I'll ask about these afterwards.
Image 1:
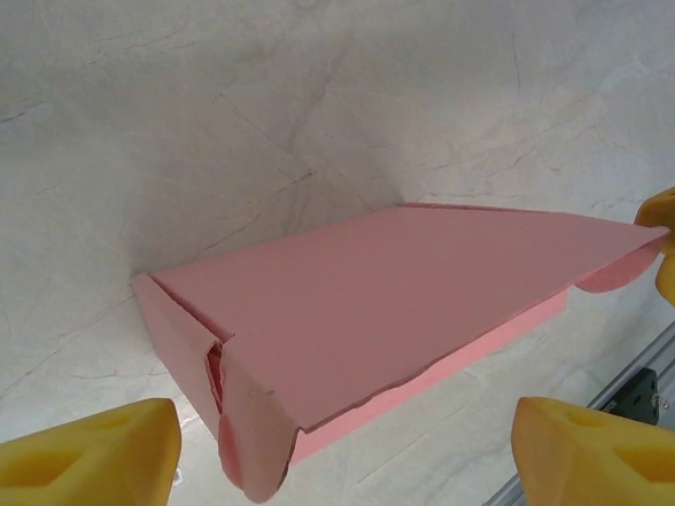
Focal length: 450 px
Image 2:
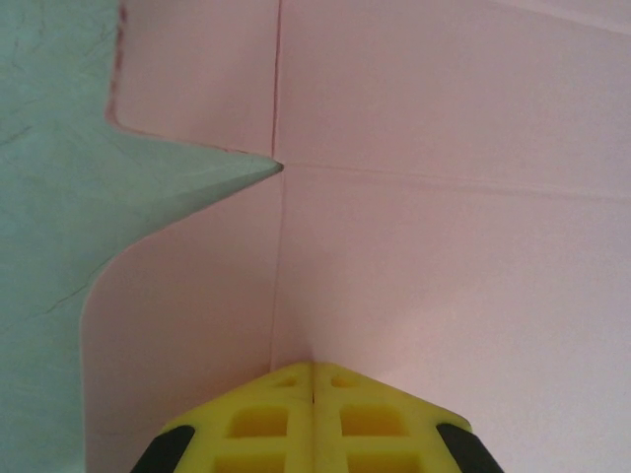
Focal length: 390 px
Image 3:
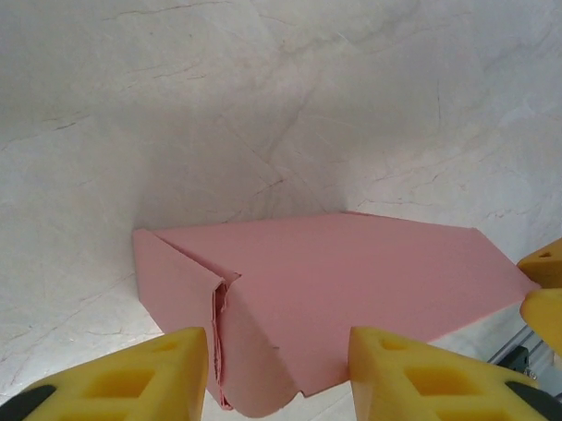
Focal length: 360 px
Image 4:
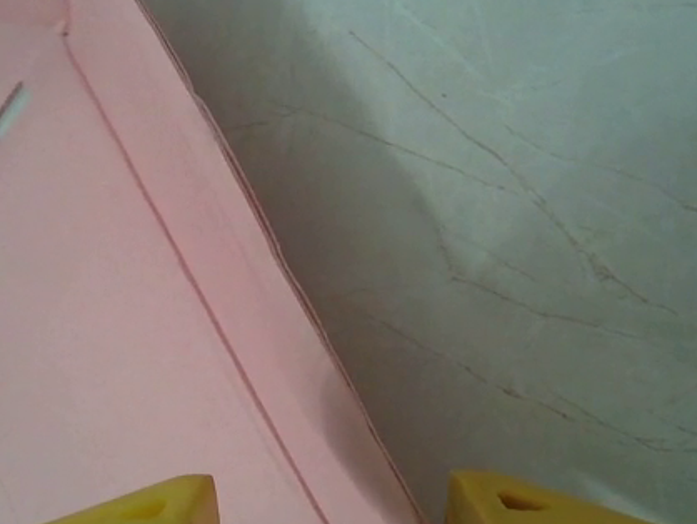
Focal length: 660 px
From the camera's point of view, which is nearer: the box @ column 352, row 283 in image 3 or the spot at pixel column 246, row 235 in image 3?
The box @ column 352, row 283 in image 3.

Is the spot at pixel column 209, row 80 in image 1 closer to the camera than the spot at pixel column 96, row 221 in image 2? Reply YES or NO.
NO.

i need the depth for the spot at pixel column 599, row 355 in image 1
Roughly 420mm.

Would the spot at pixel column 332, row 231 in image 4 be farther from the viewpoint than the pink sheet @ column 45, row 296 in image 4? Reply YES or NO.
NO.

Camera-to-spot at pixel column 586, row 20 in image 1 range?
Roughly 356mm.

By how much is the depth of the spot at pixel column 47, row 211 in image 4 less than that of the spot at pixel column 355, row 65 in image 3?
117mm.

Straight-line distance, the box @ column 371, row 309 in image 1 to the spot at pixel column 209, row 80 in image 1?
Roughly 140mm.

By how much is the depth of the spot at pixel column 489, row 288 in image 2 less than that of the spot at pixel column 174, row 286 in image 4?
30mm.

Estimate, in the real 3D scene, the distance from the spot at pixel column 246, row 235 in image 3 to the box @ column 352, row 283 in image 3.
Roughly 65mm.

